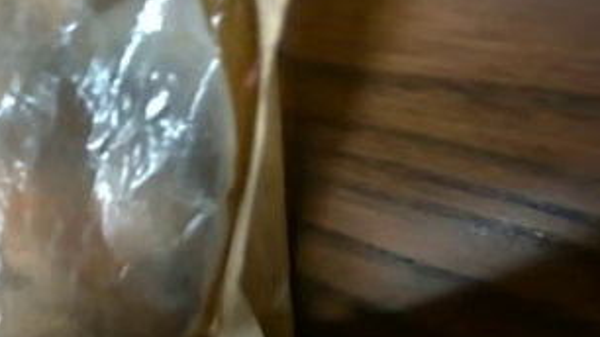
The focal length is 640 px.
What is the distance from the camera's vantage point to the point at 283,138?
2.91 inches

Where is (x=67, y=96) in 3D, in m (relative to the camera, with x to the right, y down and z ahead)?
(-0.026, -0.008, 0.068)

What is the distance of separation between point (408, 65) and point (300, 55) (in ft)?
0.037

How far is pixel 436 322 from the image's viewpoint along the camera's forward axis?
0.078 m

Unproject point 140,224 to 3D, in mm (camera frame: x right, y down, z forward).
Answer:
(-18, 6, 69)

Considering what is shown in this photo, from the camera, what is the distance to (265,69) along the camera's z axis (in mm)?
68

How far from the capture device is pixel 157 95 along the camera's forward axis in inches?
2.64

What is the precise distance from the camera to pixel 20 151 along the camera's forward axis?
0.069 meters

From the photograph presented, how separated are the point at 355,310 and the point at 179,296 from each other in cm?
2.5

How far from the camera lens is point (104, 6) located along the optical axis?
67 mm

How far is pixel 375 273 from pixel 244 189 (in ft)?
0.064

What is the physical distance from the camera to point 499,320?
7.3 cm

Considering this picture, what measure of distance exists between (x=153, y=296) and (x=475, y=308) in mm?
35

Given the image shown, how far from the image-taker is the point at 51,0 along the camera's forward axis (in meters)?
0.068

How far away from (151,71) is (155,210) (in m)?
0.015

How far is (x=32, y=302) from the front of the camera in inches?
2.63

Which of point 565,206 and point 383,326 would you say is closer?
point 565,206

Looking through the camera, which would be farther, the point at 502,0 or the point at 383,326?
the point at 383,326

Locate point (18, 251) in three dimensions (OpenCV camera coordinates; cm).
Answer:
(-3.2, 0.9, 6.7)
